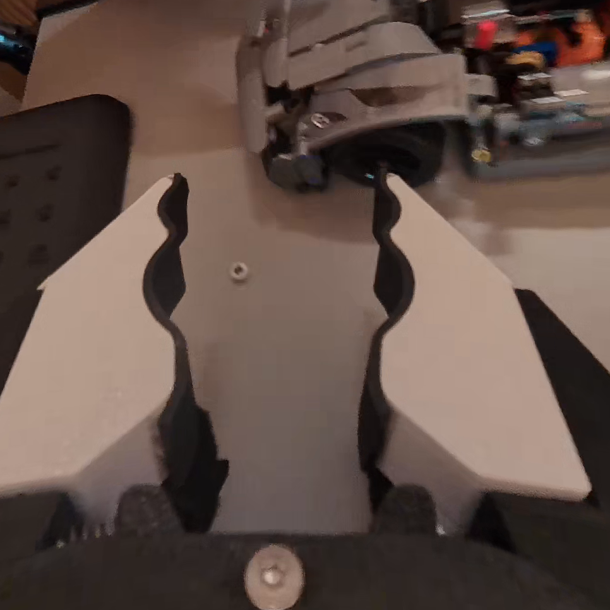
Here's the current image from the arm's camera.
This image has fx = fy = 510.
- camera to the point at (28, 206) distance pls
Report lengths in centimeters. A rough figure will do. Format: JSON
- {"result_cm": 23}
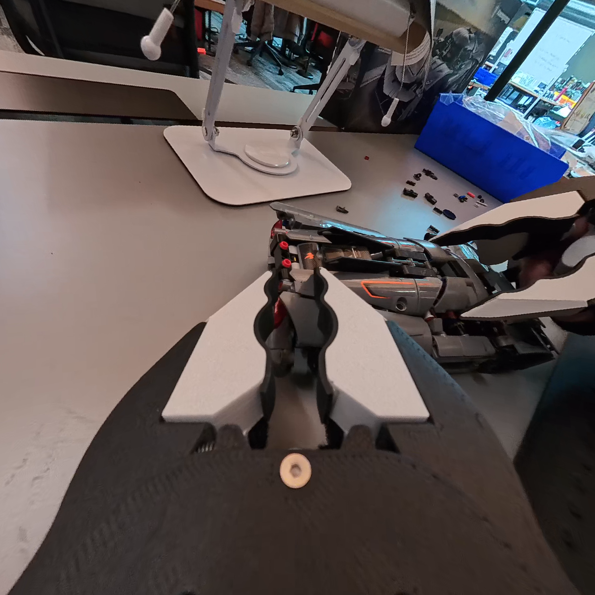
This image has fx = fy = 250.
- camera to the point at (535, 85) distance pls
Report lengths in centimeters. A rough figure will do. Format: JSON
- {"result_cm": 392}
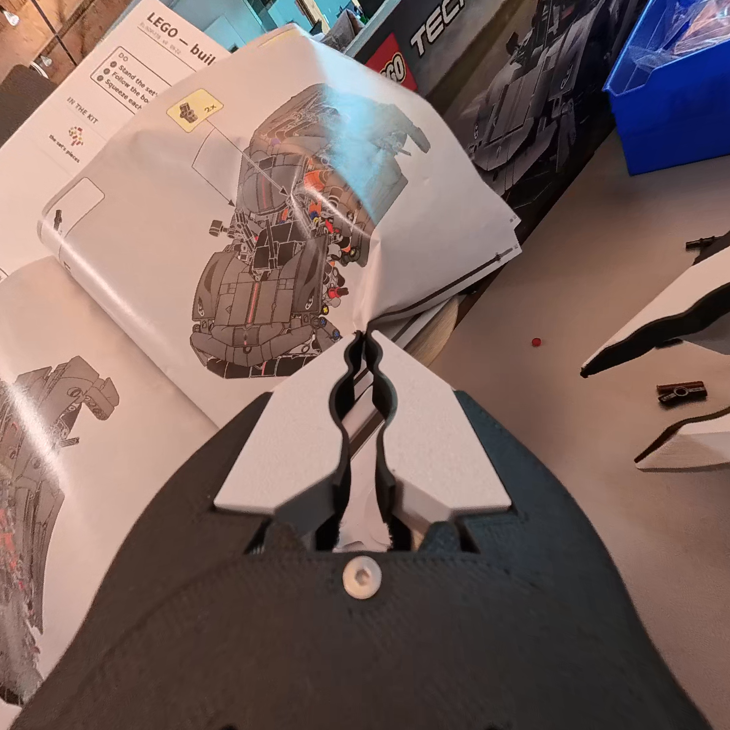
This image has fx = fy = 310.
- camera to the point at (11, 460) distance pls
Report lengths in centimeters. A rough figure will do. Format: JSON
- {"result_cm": 15}
